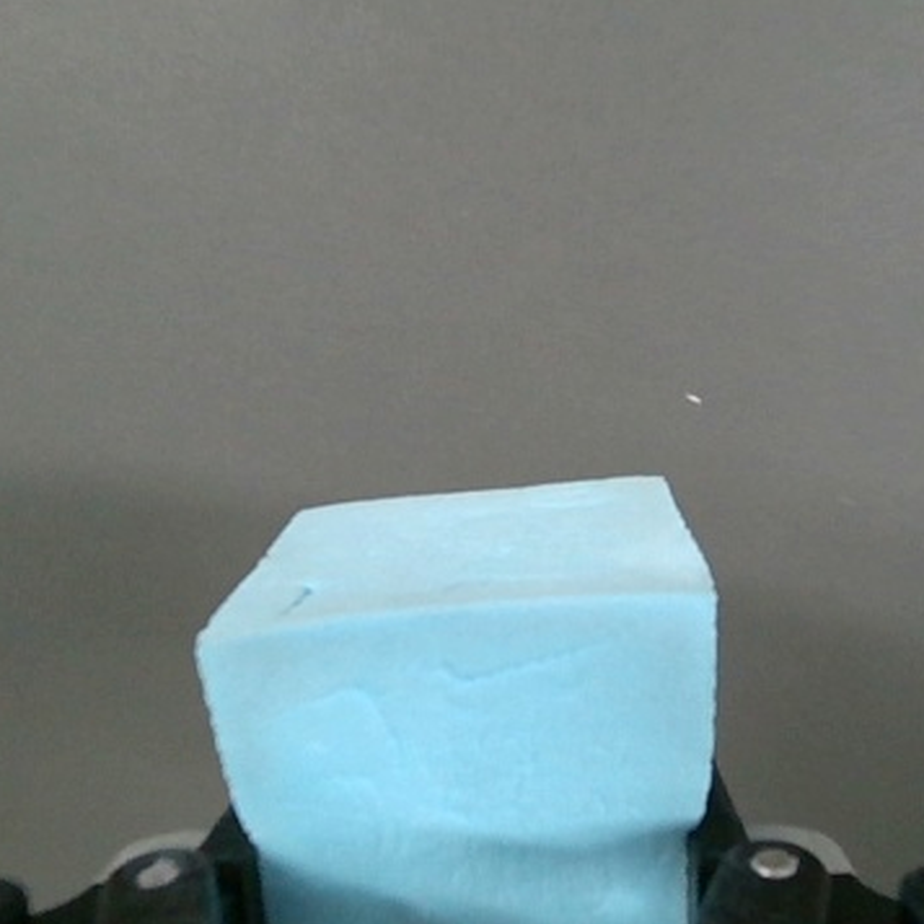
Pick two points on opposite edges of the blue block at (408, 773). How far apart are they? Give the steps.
Real span ≈ 5.9 cm
Edges: (231, 791), (710, 744)
Apparent span = sqrt((710 - 231)^2 + (791 - 744)^2) = 481 px
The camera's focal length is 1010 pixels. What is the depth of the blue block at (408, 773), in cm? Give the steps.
Distance from the camera = focal length * real span / apparent span = 1010 * 5.9 / 481 = 12.4 cm
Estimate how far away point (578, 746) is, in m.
0.124
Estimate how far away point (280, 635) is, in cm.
11.8
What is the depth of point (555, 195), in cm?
32.3
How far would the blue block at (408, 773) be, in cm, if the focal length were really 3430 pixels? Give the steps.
Distance from the camera = focal length * real span / apparent span = 3430 * 5.9 / 481 = 42.1 cm
